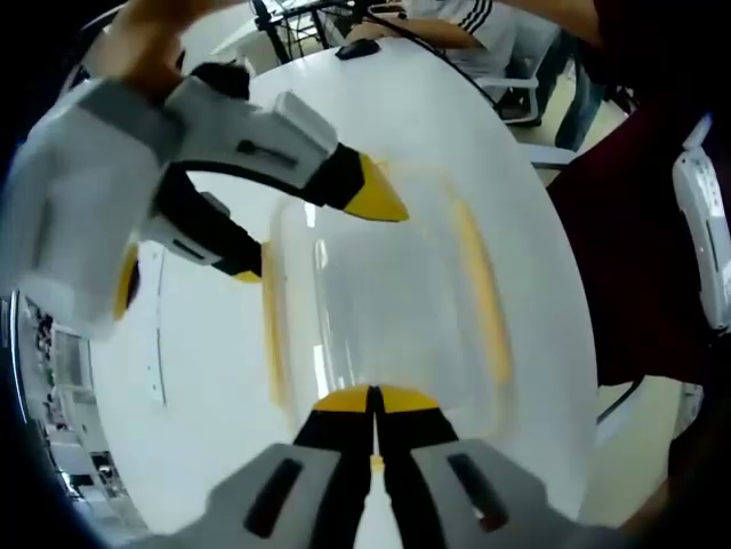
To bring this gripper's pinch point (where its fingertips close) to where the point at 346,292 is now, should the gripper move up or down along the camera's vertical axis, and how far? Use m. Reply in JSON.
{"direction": "up", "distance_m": 0.033}

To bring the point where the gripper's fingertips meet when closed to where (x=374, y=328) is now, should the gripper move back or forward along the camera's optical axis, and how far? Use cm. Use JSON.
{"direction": "forward", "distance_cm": 8.5}

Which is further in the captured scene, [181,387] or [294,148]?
[181,387]

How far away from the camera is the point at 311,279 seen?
0.762 ft

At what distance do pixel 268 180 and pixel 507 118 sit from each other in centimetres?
100.5

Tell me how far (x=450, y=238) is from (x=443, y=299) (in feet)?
0.19

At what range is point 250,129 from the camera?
0.06m

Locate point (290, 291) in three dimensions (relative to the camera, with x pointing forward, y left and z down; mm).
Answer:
(233, 80, 17)

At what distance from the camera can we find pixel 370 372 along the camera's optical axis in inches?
7.86

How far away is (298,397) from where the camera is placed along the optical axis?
203 mm

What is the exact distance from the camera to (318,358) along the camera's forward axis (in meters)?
0.21

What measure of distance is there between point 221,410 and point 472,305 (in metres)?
0.30

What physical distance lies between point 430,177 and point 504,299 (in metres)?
0.15

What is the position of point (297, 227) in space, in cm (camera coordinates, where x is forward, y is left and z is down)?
(25.2, 8.0, -5.1)

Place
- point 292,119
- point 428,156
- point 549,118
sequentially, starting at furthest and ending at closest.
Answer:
point 549,118
point 428,156
point 292,119

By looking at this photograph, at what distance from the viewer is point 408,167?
24.8 centimetres

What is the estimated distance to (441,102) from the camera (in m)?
0.27

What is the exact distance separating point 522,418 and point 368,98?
1.462ft

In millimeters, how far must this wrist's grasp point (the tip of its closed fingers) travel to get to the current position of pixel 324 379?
101

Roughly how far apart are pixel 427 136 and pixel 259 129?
251 millimetres

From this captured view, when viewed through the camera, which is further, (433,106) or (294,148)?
(433,106)

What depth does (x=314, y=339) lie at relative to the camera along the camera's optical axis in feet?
0.71

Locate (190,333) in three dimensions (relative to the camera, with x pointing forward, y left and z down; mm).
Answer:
(245, 238, 79)

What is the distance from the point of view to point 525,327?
7.23 inches

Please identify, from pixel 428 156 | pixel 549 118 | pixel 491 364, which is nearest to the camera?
pixel 491 364

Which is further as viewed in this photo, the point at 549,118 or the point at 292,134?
the point at 549,118

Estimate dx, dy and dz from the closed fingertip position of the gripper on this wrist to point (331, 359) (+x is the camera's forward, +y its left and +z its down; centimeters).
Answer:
(8.4, 3.3, 2.8)
